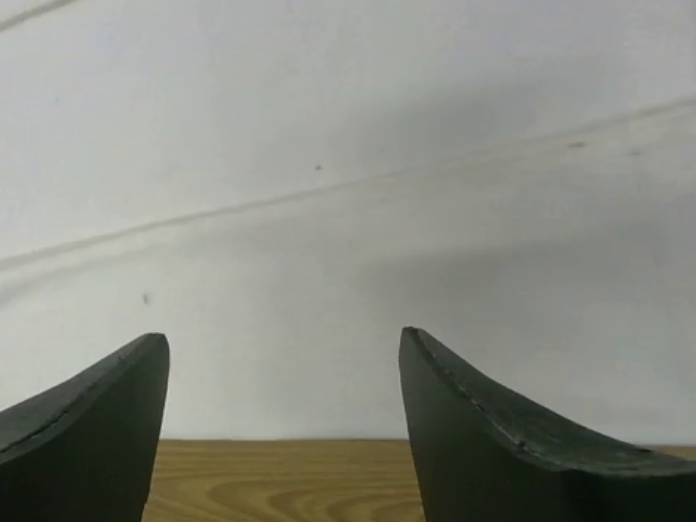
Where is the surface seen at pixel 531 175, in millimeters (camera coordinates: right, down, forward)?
(60, -28, 196)

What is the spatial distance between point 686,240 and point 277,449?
0.582ft

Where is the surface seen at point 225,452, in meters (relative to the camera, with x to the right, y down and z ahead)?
(-0.057, 0.089, 0.267)

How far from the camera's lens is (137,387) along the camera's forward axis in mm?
119

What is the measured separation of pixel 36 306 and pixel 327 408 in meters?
0.16

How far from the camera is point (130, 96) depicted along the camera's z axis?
9.33 inches

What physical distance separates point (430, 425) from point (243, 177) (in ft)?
0.46

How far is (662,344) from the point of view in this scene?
19.5 cm

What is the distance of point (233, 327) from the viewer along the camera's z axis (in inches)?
9.76

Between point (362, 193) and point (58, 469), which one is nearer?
point (58, 469)

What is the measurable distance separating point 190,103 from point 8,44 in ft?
0.33

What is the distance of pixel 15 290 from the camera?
285 millimetres

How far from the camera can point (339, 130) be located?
8.35 inches

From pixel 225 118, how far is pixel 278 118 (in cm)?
2.3

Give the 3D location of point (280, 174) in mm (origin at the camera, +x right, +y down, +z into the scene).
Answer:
(-26, -33, 224)

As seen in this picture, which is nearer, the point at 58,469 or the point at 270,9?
the point at 58,469

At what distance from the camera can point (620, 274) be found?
7.66 inches

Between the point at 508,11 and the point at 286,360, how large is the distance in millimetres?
153

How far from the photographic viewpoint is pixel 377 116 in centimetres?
20.7

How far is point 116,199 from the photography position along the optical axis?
0.824 ft

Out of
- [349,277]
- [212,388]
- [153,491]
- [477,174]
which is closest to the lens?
[477,174]

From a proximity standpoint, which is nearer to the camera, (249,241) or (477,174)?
(477,174)

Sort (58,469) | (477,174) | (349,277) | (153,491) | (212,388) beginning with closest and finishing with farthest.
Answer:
(58,469) → (477,174) → (349,277) → (212,388) → (153,491)
